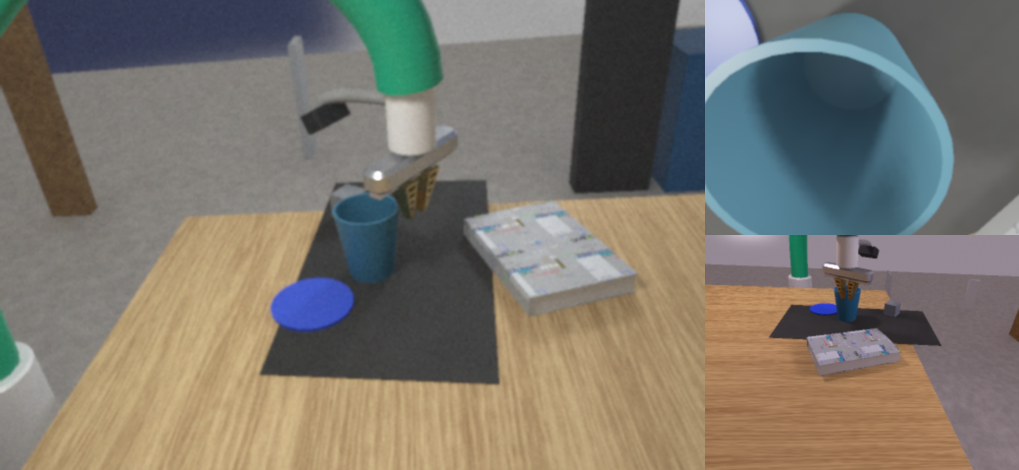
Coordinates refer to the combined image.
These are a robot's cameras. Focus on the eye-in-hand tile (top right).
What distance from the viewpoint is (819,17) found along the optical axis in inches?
6.26

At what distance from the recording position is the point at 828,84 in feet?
0.560

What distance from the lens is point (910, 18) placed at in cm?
15.6

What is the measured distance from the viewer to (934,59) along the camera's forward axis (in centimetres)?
16.4

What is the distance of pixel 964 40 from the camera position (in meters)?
0.158

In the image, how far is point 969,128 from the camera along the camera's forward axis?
7.14 inches

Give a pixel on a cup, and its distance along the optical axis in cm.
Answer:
[819, 142], 15.3 cm

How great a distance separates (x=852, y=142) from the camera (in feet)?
0.512

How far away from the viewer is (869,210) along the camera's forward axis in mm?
122
